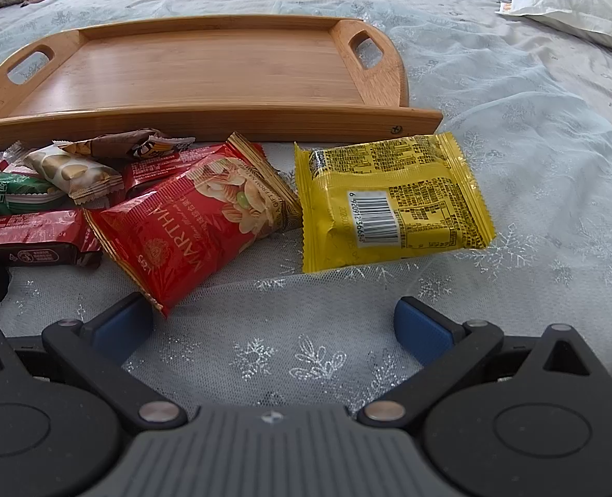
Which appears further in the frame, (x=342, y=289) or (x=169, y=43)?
(x=169, y=43)

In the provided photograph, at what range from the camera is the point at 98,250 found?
15.4cm

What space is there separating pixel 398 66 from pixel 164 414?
10.76 inches

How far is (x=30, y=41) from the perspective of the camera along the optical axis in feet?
1.23

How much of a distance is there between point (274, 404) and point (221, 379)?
0.066 ft

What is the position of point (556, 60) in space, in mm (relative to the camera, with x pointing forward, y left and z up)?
(482, -421, 291)

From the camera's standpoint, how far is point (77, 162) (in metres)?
0.17

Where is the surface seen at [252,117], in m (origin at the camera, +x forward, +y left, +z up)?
(0.219, 0.031, 0.077)

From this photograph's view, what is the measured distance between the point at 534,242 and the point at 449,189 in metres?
0.06

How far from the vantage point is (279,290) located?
15.2 cm

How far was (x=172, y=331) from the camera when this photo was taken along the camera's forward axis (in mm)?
137

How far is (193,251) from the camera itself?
0.14 meters

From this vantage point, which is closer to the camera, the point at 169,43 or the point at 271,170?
the point at 271,170

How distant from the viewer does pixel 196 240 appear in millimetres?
139

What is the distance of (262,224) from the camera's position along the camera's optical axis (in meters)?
0.15

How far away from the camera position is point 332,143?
0.24m

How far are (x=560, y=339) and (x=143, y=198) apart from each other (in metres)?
0.15

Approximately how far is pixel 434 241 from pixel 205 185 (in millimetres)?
95

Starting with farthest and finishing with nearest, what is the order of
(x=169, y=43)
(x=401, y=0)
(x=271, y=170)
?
(x=401, y=0) > (x=169, y=43) > (x=271, y=170)

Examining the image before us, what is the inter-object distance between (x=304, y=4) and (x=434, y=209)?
49.2cm

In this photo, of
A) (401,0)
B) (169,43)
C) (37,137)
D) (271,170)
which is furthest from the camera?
(401,0)

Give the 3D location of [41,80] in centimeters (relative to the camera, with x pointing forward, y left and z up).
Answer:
(28.3, 25.4, 15.7)

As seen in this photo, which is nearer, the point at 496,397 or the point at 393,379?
the point at 496,397
